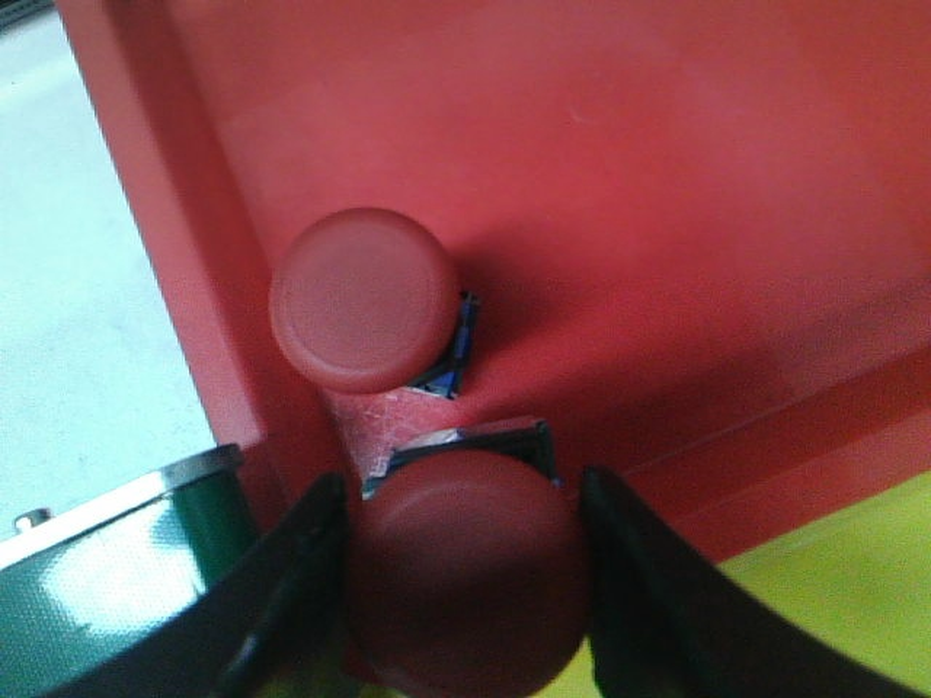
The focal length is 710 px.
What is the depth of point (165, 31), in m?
0.222
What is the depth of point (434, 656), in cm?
9.2
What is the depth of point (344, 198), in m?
0.214
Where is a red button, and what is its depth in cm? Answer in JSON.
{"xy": [364, 287], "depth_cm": 13.4}
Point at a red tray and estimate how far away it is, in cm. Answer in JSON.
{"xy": [677, 195], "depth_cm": 20.8}
